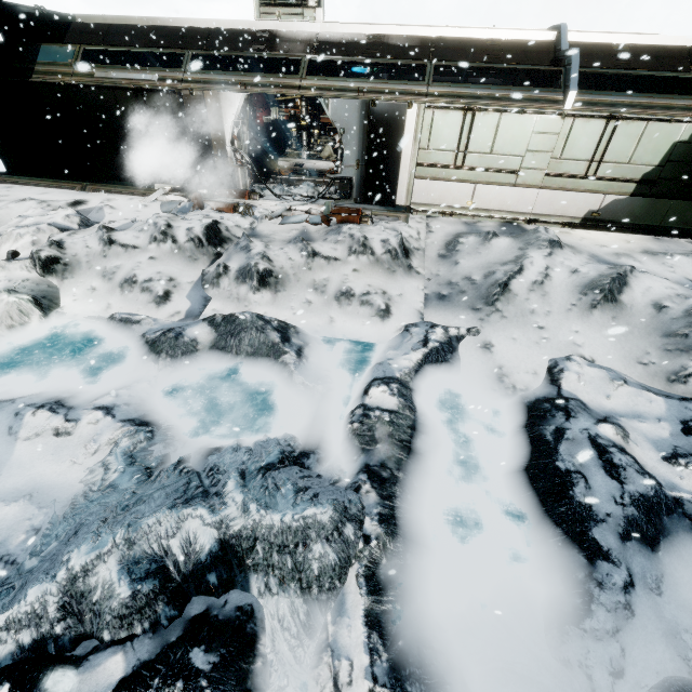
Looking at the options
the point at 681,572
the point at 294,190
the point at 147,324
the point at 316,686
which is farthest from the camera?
the point at 294,190

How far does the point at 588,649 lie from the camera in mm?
3379

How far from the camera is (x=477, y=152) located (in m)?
9.79

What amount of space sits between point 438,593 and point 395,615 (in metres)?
0.64

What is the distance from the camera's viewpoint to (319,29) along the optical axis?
11.1 metres

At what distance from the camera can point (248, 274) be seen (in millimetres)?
7801

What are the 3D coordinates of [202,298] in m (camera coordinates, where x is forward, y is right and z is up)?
(7.88, -3.26, 1.07)

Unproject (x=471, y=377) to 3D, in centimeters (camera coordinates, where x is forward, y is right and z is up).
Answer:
(650, 236, -60)

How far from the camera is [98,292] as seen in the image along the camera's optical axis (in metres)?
7.80

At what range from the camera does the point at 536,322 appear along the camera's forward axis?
7277mm

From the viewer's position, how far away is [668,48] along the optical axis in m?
9.91

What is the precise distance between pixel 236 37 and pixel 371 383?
1247 centimetres

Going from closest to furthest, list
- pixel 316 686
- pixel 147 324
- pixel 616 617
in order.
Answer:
pixel 316 686, pixel 616 617, pixel 147 324

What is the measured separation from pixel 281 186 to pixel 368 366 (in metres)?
7.91

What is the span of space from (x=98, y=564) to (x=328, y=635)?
7.58 feet

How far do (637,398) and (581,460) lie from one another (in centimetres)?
229

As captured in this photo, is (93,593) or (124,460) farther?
(124,460)

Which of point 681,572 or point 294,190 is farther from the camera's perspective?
point 294,190

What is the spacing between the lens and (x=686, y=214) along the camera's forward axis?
986 cm

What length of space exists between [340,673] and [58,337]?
25.8 feet

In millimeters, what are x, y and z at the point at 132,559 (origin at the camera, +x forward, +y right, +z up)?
(3422, -2112, -2112)

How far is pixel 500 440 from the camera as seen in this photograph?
552cm

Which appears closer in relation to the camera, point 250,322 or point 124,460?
point 124,460
